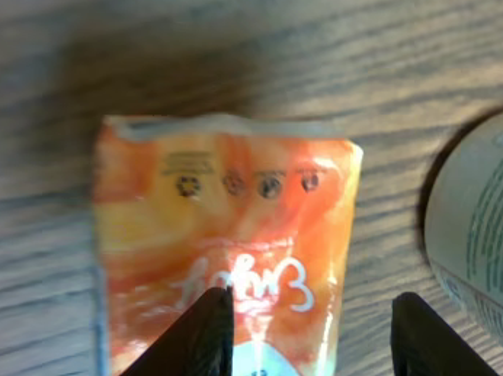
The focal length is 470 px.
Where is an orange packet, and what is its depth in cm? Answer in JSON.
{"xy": [226, 193], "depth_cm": 8.7}
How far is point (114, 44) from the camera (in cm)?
10.2
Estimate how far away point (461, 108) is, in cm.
13.5
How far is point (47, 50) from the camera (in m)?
0.098
